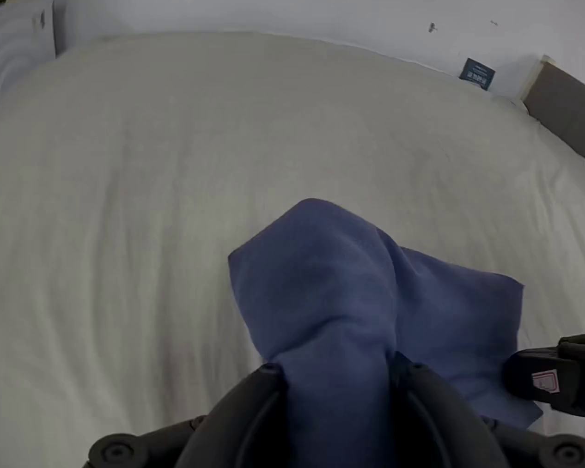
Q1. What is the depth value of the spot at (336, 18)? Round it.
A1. 30 inches

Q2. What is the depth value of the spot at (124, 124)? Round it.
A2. 11 inches

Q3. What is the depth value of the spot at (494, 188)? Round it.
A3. 11 inches

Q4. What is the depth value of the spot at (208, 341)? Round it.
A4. 6 inches

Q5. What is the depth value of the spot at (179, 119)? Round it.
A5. 11 inches

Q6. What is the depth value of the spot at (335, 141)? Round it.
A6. 11 inches

